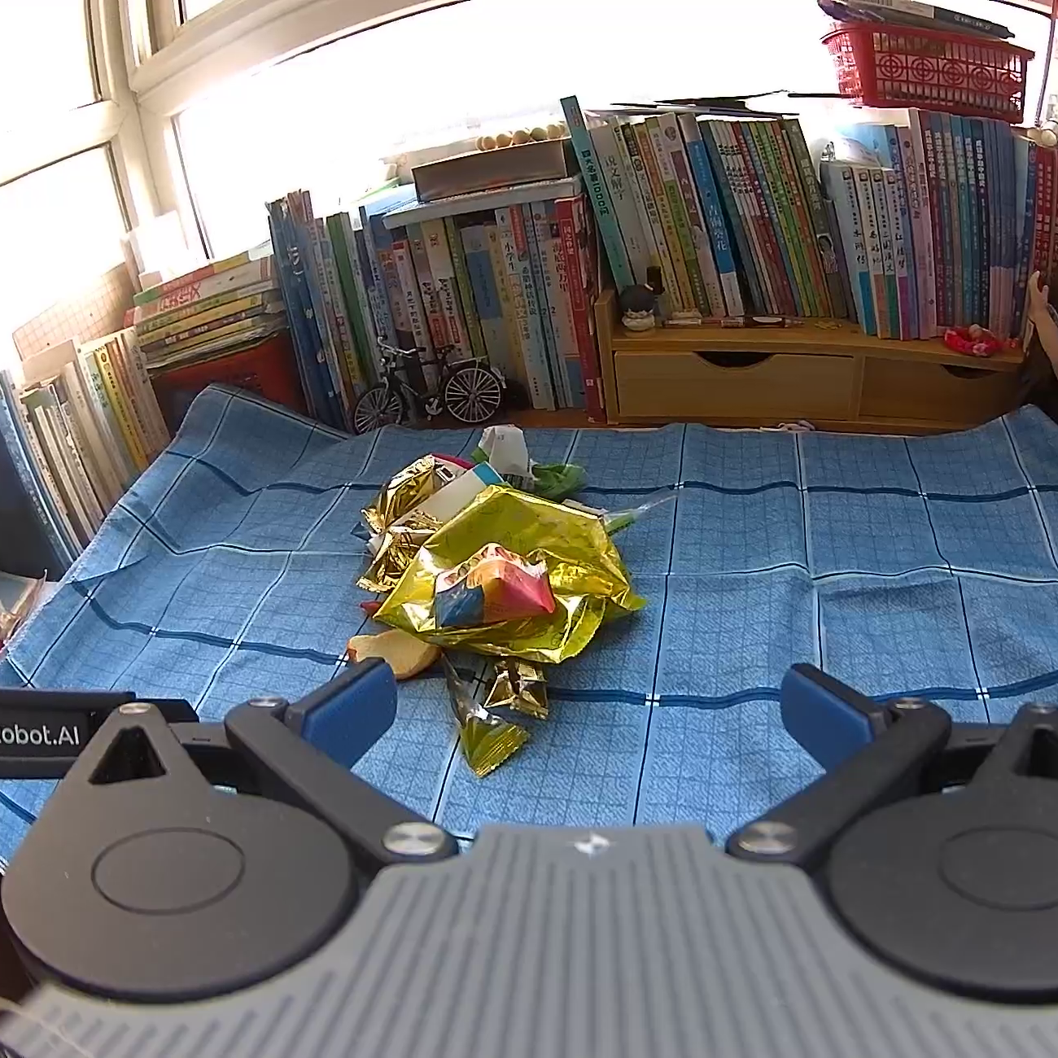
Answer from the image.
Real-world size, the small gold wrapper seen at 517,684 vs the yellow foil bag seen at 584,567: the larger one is the yellow foil bag.
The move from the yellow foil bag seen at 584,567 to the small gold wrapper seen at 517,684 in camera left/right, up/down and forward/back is 38 millimeters left, 63 millimeters down and 57 millimeters back.
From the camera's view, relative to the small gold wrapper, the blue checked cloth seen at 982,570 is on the right.
